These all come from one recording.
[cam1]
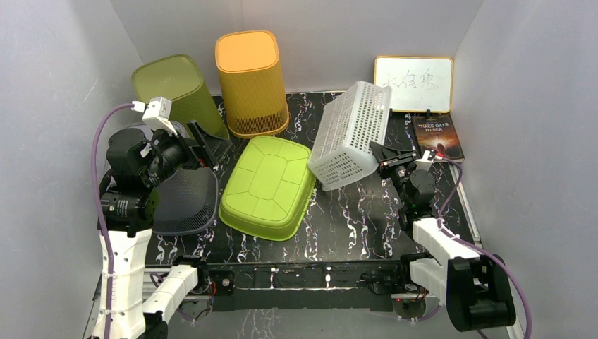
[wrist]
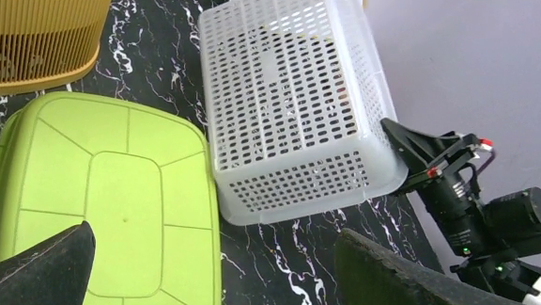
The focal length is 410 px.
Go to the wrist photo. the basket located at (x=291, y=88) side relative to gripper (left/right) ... right
